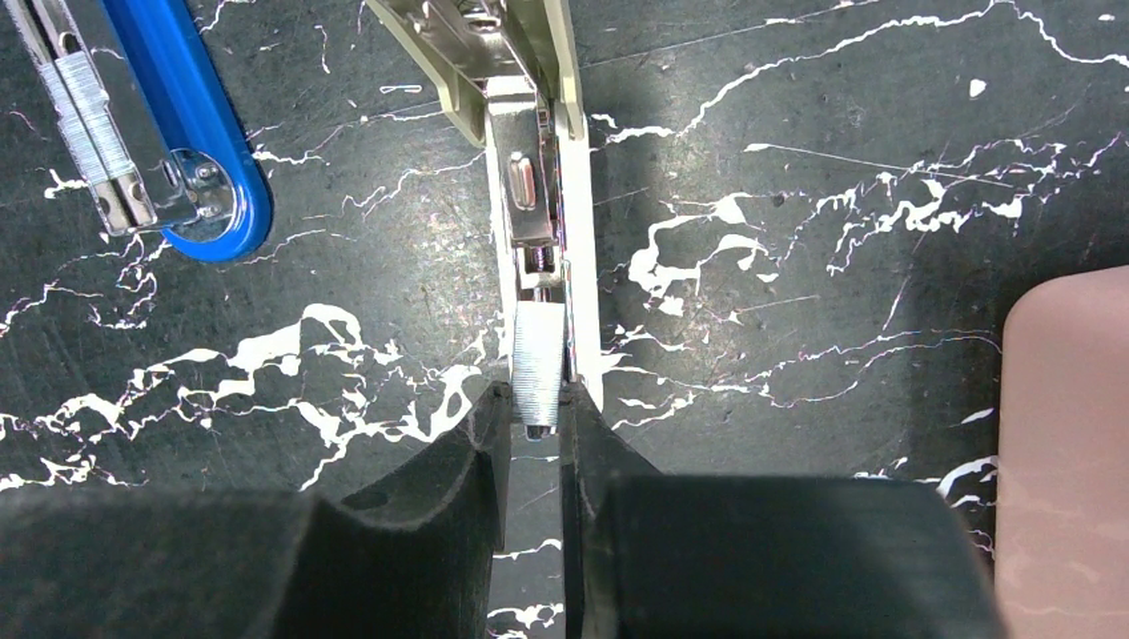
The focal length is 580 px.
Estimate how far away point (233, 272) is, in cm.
19.3
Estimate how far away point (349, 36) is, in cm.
16.8
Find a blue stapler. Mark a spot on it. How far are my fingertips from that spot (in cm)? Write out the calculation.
Where the fingertips would meet: pixel (535, 393), depth: about 14.9 cm
Blue stapler: pixel (151, 129), depth: about 15.7 cm
Forward = object depth - fingertip depth = 15.7 - 14.9 = 0.8 cm
Right of the fingertips: about -10.6 cm
Down from the fingertips: about -7.1 cm
Straight-line distance = sqrt(forward^2 + right^2 + down^2) = sqrt(0.8^2 + (-10.6)^2 + (-7.1)^2) = 12.8 cm
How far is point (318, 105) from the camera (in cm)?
17.5
